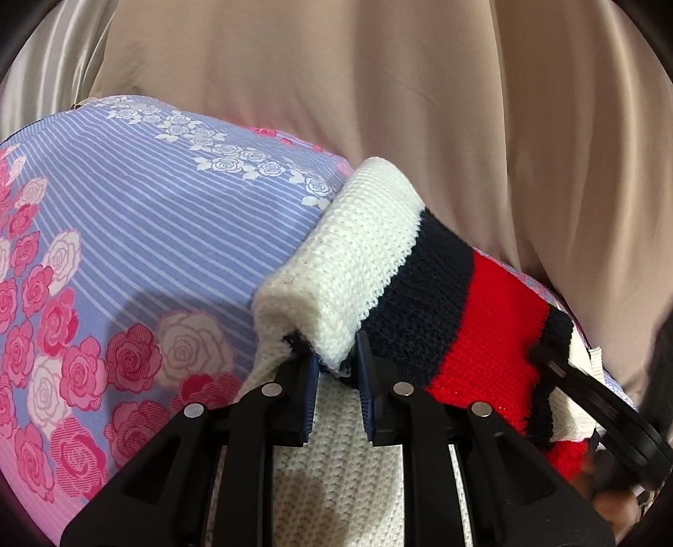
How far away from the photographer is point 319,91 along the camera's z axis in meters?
0.227

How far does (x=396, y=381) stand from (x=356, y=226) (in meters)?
0.087

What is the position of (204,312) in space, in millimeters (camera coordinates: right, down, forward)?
(-66, 19, 116)

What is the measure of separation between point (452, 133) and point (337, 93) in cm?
12.6

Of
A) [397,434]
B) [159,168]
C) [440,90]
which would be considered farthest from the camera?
[440,90]

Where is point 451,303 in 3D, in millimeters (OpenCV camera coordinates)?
(72, 17, 150)

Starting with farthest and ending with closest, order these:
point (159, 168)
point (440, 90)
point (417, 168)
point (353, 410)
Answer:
point (417, 168) → point (440, 90) → point (159, 168) → point (353, 410)

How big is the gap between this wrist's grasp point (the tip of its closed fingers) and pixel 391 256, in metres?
0.058

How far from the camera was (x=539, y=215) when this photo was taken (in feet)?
0.745

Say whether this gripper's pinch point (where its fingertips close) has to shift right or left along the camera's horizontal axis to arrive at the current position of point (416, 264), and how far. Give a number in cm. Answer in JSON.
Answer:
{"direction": "right", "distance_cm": 5.0}

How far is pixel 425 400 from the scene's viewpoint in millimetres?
72

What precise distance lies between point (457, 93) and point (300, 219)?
191 millimetres

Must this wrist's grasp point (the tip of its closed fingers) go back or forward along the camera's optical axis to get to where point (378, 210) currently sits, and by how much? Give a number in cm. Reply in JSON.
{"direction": "forward", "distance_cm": 2.5}

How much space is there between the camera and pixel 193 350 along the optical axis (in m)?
0.105

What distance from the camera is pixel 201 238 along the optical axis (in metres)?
0.136

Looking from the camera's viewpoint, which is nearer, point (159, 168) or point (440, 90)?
point (159, 168)

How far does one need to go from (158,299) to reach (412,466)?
12.9cm

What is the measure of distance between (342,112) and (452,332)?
0.795 feet

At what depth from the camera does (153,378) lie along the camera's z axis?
0.295 ft

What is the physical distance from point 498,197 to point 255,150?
26.1 cm

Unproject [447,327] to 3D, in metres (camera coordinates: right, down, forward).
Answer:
(0.065, 0.031, 0.139)

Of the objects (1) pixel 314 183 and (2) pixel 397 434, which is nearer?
(2) pixel 397 434

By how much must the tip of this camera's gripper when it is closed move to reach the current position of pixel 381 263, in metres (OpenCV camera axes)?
(0.025, -0.041, 0.011)

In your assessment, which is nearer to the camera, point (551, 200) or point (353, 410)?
point (353, 410)

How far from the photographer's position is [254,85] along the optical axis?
0.232 meters

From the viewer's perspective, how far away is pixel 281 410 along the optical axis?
7.3 cm

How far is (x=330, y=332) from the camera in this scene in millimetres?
106
